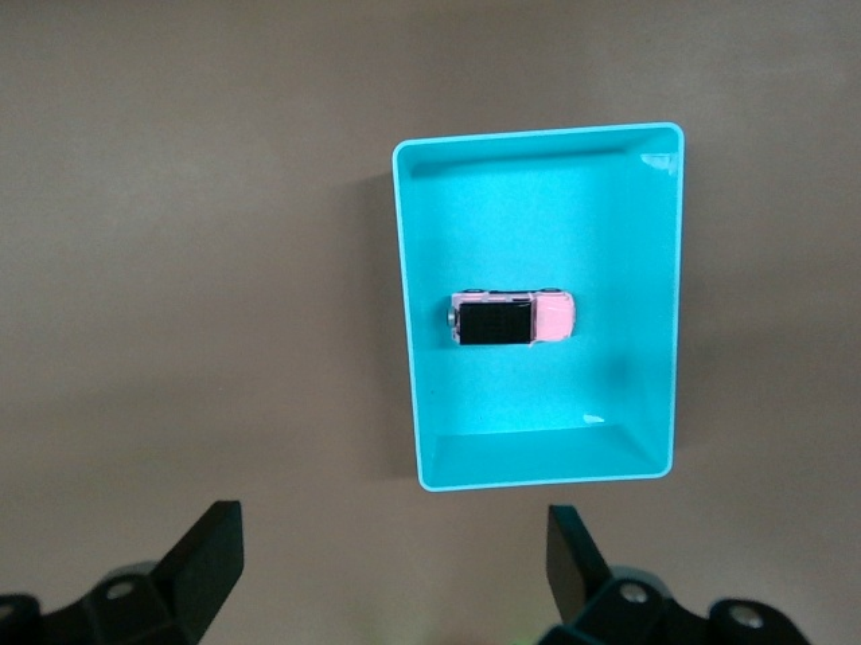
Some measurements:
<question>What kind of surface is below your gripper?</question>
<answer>It is a plain, smooth-looking brownish-grey surface.</answer>
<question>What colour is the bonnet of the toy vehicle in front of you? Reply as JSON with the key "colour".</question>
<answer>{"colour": "pink"}</answer>
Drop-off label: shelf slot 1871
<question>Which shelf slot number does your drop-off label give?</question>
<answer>Slot 1871</answer>
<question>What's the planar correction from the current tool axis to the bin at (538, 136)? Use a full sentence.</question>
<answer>The lateral and vertical move bringing the gripper in line with the bin at (538, 136) is 4.0 inches right and 7.3 inches up.</answer>
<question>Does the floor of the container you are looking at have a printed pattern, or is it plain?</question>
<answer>The floor of the container is plain, with no printed pattern.</answer>
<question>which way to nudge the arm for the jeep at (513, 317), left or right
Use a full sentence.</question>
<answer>With the gripper as reference, the jeep at (513, 317) sits to the right.</answer>
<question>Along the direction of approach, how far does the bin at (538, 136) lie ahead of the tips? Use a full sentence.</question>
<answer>To be level with the bin at (538, 136), the gripper must still advance 11.5 inches.</answer>
